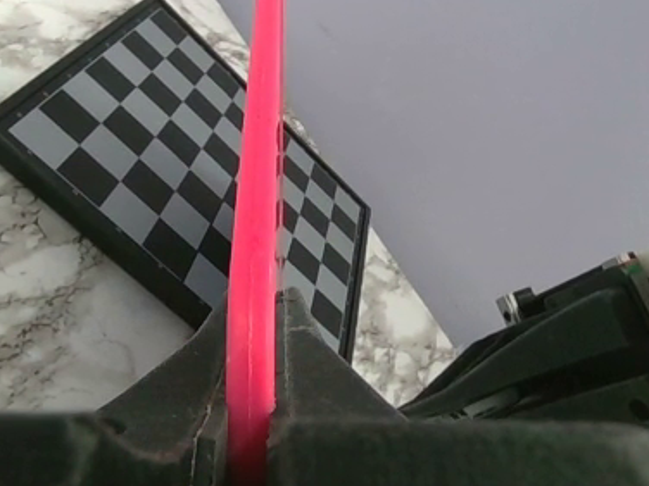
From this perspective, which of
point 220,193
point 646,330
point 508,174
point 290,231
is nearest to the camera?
point 646,330

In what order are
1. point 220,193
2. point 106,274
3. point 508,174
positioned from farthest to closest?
point 508,174 → point 220,193 → point 106,274

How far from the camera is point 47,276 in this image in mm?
385

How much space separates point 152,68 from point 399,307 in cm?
34.9

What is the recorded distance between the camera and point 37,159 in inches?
15.73

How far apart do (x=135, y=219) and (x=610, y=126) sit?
0.50m

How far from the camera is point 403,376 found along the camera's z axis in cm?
64.3

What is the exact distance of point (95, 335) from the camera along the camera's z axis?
1.280 ft

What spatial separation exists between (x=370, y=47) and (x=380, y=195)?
175 mm

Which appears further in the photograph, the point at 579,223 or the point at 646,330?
the point at 579,223

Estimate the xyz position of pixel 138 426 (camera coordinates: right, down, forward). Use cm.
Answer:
(-2.0, 2.0, 7.4)

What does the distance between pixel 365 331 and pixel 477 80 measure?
1.024ft

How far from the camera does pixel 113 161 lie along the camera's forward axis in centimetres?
45.3

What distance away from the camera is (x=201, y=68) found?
2.047 feet

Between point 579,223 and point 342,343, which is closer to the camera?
point 342,343

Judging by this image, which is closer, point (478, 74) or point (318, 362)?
point (318, 362)

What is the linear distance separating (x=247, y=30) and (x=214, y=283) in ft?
1.49

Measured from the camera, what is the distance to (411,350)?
687 millimetres

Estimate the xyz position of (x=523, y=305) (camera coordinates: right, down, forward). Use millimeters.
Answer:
(91, 29, 315)

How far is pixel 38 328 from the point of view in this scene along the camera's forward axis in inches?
14.31

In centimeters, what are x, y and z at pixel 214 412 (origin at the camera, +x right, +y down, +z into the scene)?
(-1.3, 2.0, 8.1)

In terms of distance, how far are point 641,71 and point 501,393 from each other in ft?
1.71

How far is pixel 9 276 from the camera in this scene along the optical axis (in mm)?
365
